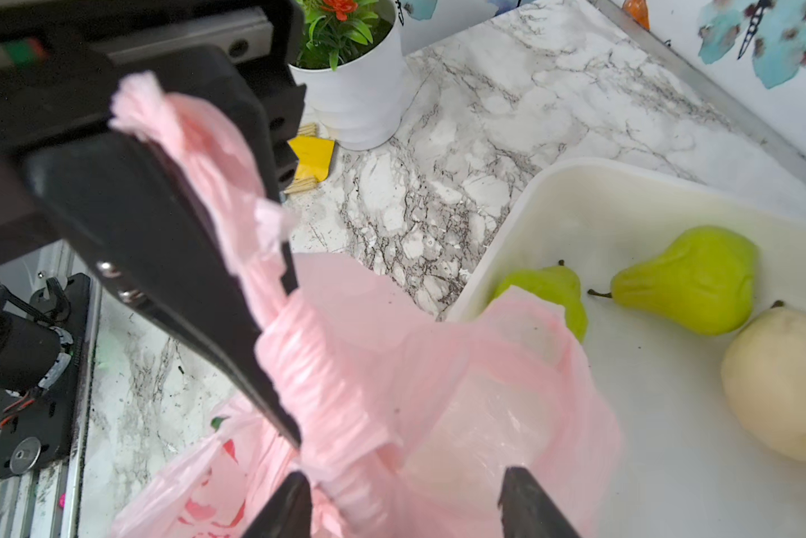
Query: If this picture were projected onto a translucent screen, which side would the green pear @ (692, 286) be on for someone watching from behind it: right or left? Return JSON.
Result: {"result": "left"}
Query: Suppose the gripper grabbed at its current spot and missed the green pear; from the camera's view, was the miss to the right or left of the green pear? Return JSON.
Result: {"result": "left"}
